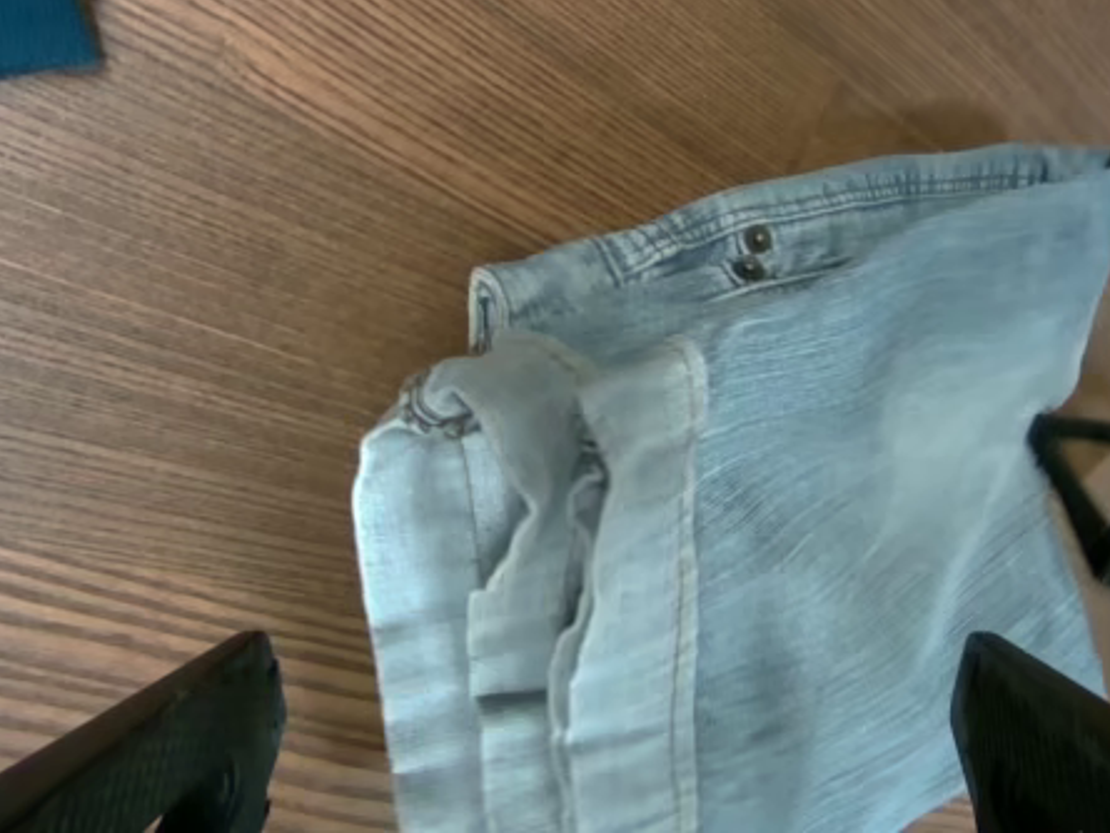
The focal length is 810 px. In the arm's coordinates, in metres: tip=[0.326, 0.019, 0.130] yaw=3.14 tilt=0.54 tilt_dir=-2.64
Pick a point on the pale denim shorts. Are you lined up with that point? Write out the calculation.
Pale denim shorts: pixel (677, 375)
Where the gripper would land: (395, 433)
Offset right in the image ~ 0.067 m
Offset up in the image ~ 0.013 m
Image right, in the arm's axes = (cos(yaw), sin(yaw)) = (cos(3.14), sin(3.14)) = (-1.000, 0.002)
Image up, in the arm's axes = (-sin(yaw), cos(yaw)) = (-0.002, -1.000)
Move = offset right * image right + offset up * image up = 0.067 * (-1.000, 0.002) + 0.013 * (-0.002, -1.000) = (-0.067, -0.013) m
Target = tip + move = (0.326, 0.019) + (-0.067, -0.013) = (0.259, 0.006) m
Length of the move = sqrt((-0.067)**2 + (-0.013)**2) = 0.068 m
Lined up (within 0.02 m)? 0.068 >= 0.02, so no
